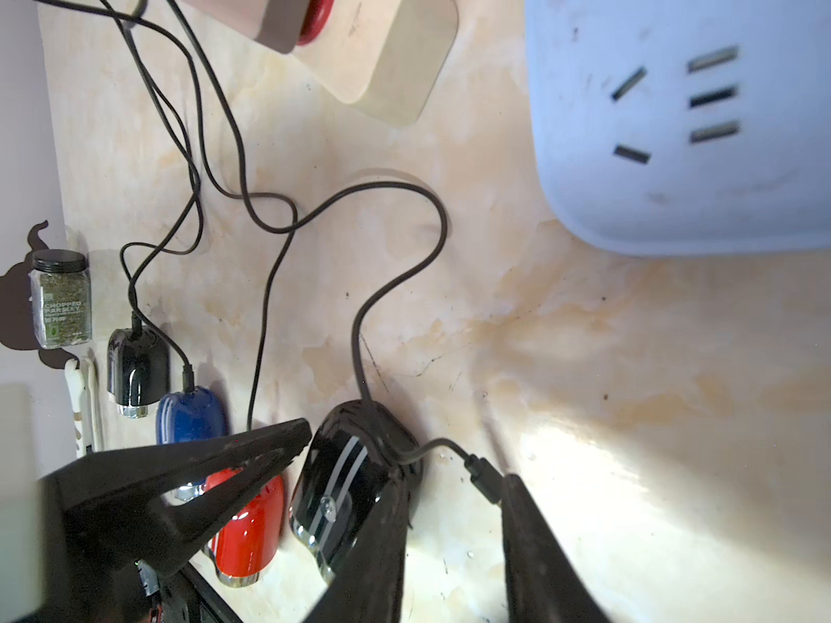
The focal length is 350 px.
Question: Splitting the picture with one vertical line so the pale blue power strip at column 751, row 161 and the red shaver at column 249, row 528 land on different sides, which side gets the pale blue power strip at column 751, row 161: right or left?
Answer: right

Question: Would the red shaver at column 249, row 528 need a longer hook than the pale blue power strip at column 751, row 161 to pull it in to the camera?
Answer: yes

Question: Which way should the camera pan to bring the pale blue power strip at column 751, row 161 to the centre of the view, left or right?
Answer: right

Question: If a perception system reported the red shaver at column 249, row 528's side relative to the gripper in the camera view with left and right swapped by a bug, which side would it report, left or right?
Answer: right

